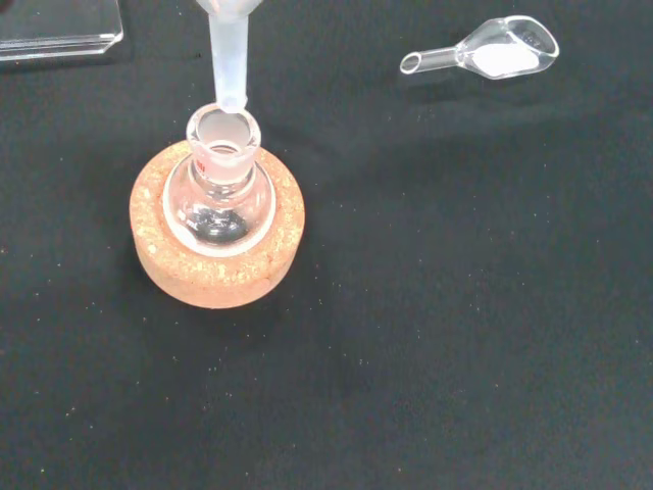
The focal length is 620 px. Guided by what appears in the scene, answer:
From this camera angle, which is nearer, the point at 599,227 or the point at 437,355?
the point at 437,355

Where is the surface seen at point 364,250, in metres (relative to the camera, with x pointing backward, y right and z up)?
(-0.321, 0.018, -0.002)

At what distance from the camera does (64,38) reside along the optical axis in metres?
0.338

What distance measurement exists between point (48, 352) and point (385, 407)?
15.0cm

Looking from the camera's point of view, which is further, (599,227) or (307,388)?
(599,227)

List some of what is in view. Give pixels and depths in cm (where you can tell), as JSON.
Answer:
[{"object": "cork ring", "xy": [218, 281]}, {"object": "flask", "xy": [219, 194], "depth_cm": 25.7}, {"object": "funnel stem", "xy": [230, 62]}, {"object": "scoop", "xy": [491, 53], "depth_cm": 38.5}]

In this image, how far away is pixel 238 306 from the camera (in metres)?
0.294

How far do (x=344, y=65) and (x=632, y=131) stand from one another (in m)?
0.187

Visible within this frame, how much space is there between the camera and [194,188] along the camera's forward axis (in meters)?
0.258

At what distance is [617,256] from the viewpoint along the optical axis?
352 mm

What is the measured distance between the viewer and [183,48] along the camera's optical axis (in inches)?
13.85

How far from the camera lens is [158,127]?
0.327m

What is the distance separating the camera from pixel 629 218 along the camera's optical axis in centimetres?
36.5

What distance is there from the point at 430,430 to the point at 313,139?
164 mm

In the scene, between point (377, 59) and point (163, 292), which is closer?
point (163, 292)

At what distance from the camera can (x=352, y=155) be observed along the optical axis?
34.4 centimetres

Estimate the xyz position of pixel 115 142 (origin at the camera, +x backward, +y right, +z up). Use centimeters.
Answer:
(-31.8, -10.8, 5.3)

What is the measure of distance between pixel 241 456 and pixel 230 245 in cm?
9.0
